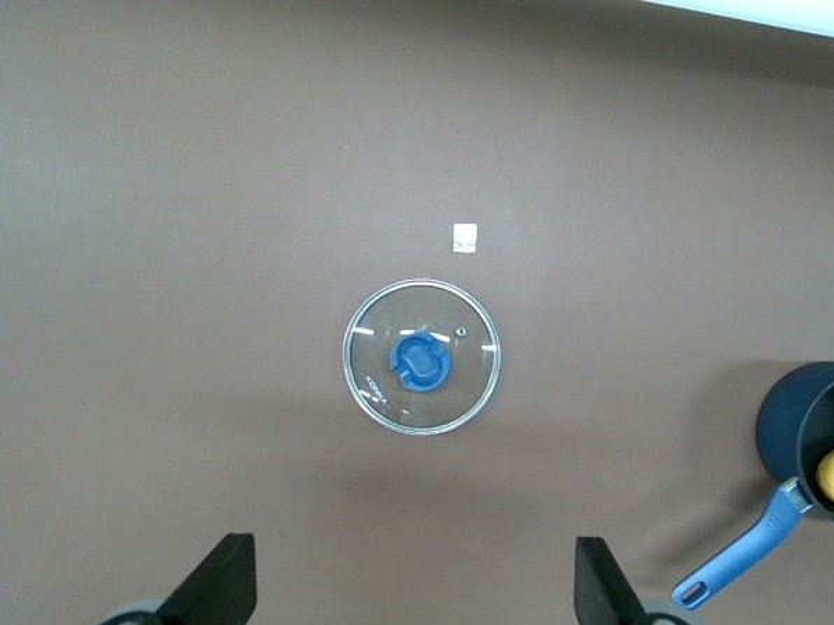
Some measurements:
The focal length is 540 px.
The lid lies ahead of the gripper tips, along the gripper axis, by 38.7 centimetres.
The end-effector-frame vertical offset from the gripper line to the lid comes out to 1.1 centimetres up.
